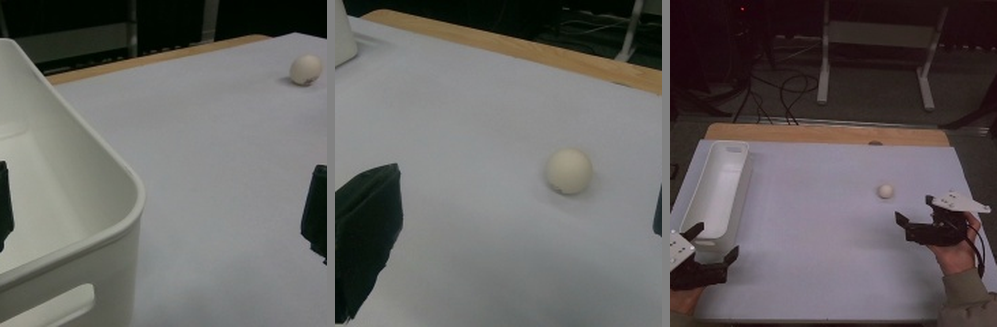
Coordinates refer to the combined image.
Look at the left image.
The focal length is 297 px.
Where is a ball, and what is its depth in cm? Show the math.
Position in the image: (305, 68)
Edge pixels: (305, 55), (305, 85)
Size in pixels = 85 - 55 = 30 px
Real size ≈ 4.0 cm
Depth = focal length * real size / size in pixels = 297 * 4.0 / 30 = 39.6 cm
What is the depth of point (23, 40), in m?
1.72
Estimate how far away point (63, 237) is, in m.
0.21
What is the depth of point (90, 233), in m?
0.20
